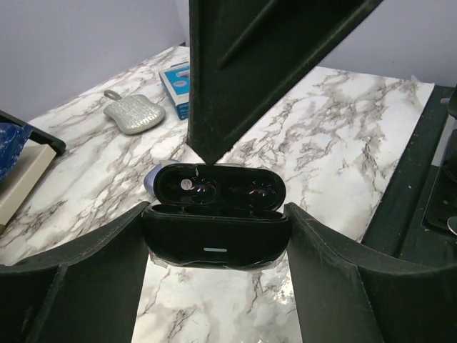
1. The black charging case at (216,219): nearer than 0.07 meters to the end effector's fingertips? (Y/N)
Y.
